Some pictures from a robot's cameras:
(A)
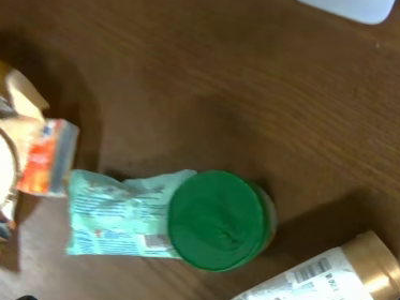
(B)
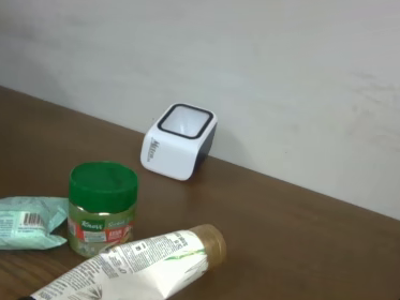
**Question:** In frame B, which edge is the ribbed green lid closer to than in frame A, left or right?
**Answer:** left

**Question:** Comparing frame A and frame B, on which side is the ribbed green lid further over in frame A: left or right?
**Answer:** right

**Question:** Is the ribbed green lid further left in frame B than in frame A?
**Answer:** yes

